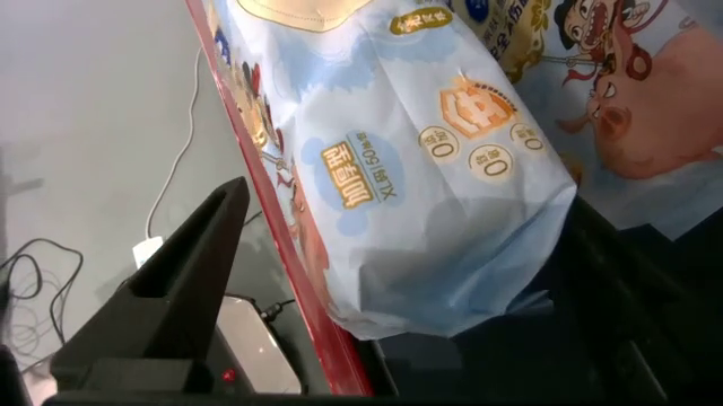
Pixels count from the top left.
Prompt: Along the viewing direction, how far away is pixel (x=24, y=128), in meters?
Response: 1.189 meters

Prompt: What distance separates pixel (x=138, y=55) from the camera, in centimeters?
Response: 127.2 centimeters

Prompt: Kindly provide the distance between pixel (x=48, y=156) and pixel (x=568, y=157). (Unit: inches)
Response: 58.9 inches

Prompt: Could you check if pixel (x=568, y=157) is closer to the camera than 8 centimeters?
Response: no

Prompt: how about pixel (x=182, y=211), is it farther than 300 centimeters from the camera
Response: no

